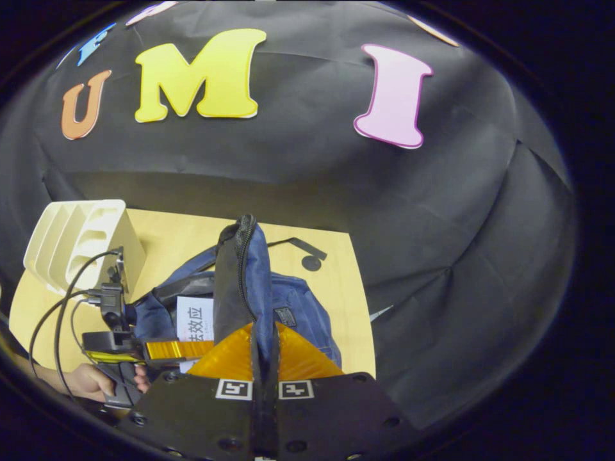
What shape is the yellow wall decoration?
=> It is shaped like the letter M.
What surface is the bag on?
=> A light wooden table
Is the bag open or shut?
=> The bag is open, with its edge held up by the gripper.
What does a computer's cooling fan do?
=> It moves air to carry heat away from the computer's parts.
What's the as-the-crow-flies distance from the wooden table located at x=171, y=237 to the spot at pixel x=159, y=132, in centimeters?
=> Approximately 36.0 centimetres.
